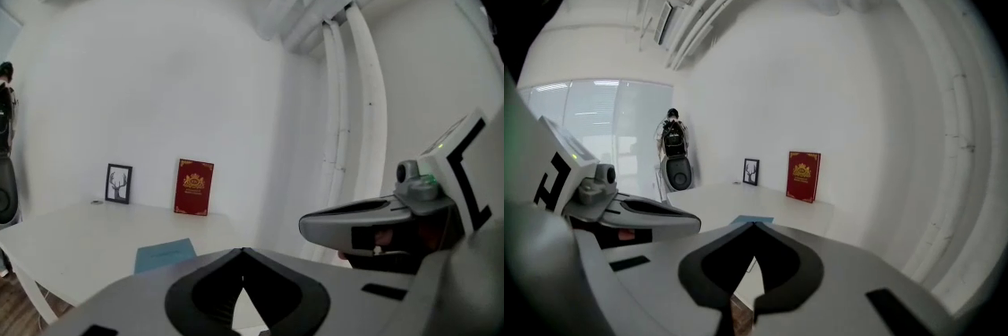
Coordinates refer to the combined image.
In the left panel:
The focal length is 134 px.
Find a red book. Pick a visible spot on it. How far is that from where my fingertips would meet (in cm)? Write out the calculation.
Where the fingertips would meet: pixel (247, 241), depth ≈ 11.0 cm
Red book: pixel (194, 187), depth ≈ 65.0 cm
Forward = object depth - fingertip depth = 65.0 - 11.0 = 54.0 cm
Right of the fingertips ≈ -22.9 cm
Down from the fingertips ≈ -1.0 cm
Total distance = √(forward² + right² + down²) = √(54.0² + (-22.9)² + (-1.0)²) = 58.7 cm
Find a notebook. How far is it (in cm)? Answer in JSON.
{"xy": [165, 254], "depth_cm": 29.5}
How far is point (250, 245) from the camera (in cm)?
78.8
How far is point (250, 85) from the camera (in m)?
0.709
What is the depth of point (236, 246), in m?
0.443
